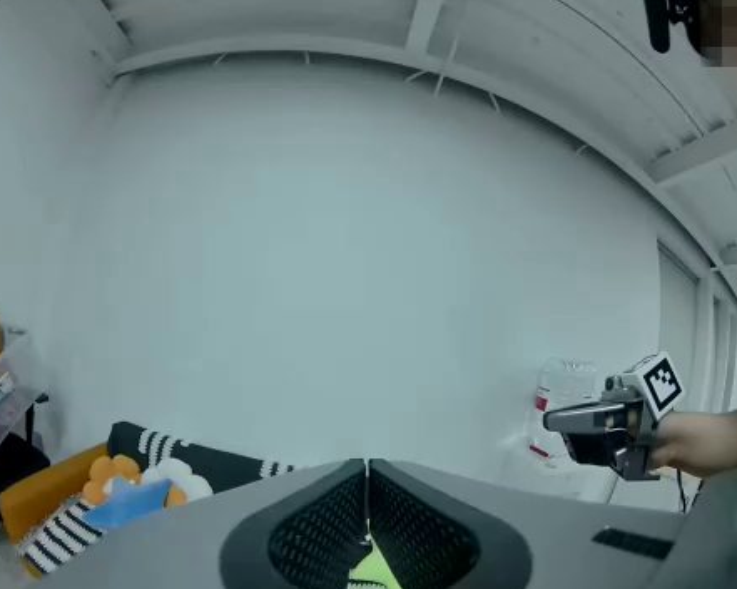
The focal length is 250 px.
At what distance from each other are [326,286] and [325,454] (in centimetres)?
70.8

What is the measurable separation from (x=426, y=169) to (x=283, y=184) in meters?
0.67

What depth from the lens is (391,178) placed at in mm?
1145

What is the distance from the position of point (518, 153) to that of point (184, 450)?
225.6cm

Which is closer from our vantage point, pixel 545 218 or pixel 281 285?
pixel 281 285

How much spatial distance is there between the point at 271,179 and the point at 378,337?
33.74 inches

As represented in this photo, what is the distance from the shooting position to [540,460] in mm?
830

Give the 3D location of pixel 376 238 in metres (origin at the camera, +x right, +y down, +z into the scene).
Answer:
(0.036, -0.242, 1.089)

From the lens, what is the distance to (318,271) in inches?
41.01

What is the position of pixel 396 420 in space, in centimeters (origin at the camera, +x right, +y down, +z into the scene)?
(12.2, 52.6, 97.1)

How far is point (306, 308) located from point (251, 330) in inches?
9.77

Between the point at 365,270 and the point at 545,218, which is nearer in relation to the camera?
the point at 365,270

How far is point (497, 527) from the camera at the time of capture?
4.5 cm

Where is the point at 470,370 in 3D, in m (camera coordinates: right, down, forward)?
(0.451, 0.326, 1.033)

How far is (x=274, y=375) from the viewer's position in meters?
0.95

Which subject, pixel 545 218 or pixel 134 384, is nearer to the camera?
pixel 134 384

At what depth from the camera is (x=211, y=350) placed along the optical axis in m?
0.94

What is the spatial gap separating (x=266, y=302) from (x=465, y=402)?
3.150 feet

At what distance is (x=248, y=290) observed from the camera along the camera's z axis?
100.2 centimetres

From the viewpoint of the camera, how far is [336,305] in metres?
1.03

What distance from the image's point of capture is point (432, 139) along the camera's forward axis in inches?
47.54
